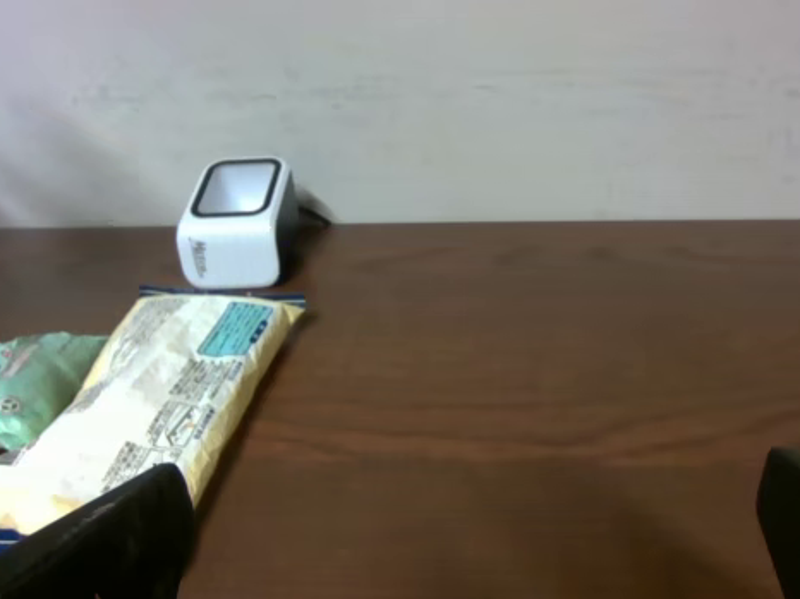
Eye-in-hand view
Operator: To sit in the horizontal centre of the image, should the teal packet at (12, 402) move right or left?
Robot: right
Operator: To put the teal packet at (12, 402) where the long packet at (153, 412) is, should it go right or left in the photo?
Robot: right
